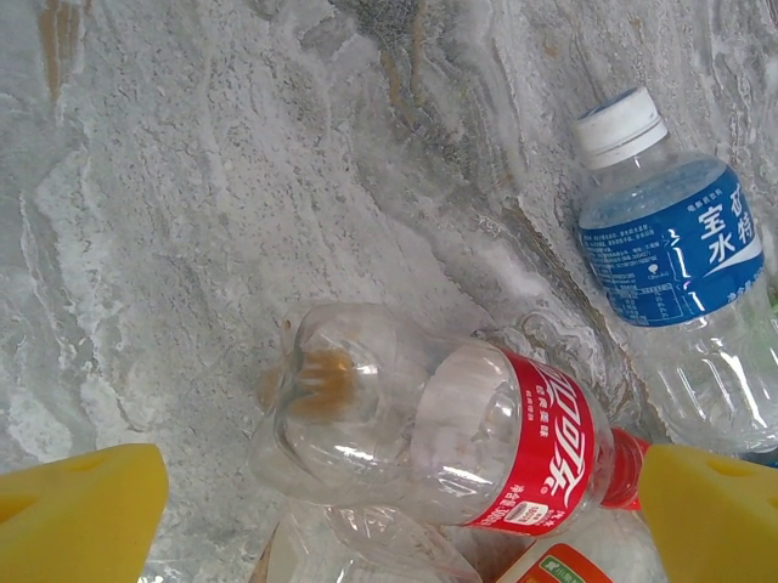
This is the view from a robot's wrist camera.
Operator: Would moving the gripper 20 cm in its pointing direction leave it still before the blue-labelled bottle?
Robot: Nope
Operator: Does the blue-labelled bottle lie on the left-hand or right-hand side of the gripper?
Robot: right
Operator: vertical gripper-frame offset to the blue-labelled bottle? Answer in centimeters.
Robot: 1.1 up
